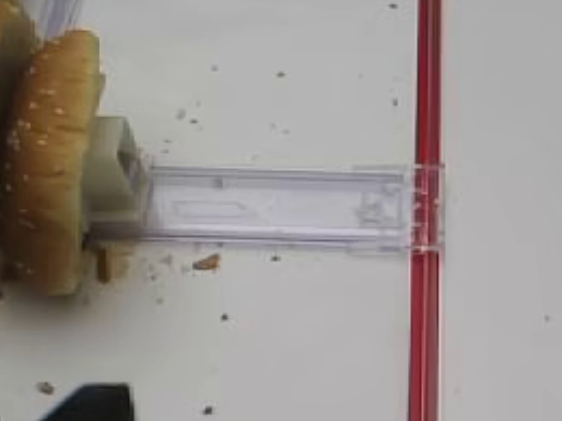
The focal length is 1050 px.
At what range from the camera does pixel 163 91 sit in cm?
45.4

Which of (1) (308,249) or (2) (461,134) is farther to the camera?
(2) (461,134)

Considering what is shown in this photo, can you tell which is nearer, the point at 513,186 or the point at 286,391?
the point at 286,391

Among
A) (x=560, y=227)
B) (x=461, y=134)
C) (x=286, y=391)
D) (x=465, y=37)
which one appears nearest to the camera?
(x=286, y=391)

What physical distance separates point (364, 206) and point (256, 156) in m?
0.051

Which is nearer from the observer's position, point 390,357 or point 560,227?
point 390,357

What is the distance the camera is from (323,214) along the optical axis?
0.411m

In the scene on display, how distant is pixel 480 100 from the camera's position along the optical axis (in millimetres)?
439

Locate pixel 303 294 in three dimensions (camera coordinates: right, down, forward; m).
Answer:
(0.008, 0.031, 0.392)

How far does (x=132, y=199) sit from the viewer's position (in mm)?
401

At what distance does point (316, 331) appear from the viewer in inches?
15.06

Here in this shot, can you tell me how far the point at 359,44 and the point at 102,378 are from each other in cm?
18.3

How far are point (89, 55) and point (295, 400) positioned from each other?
0.137 m

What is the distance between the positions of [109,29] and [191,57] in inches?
1.62

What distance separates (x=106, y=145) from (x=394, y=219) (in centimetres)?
11.1

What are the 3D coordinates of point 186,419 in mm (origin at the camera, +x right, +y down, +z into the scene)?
(-31, 71, 367)

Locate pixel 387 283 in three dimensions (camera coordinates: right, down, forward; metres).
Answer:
(0.040, 0.027, 0.391)

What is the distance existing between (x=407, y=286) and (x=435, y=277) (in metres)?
0.011

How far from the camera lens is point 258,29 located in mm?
472

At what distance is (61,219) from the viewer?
348mm

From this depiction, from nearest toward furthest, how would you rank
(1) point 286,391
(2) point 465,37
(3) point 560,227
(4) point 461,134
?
1. (1) point 286,391
2. (3) point 560,227
3. (4) point 461,134
4. (2) point 465,37

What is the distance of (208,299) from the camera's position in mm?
394

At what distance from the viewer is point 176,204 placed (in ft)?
1.374
